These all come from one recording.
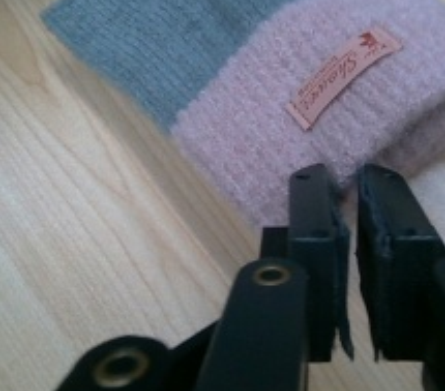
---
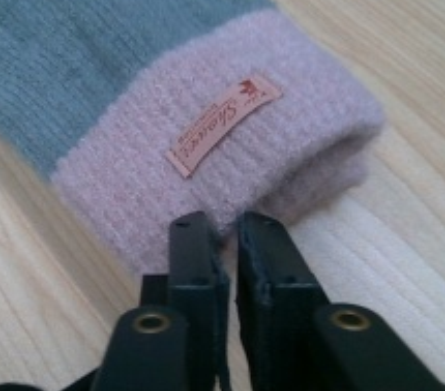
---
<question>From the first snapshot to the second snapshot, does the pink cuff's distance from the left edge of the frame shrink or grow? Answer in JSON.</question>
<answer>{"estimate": "shrink"}</answer>
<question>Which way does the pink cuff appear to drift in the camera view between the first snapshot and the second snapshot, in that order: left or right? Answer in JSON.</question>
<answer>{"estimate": "left"}</answer>
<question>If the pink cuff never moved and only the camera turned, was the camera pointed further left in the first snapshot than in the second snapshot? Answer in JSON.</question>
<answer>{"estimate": "yes"}</answer>
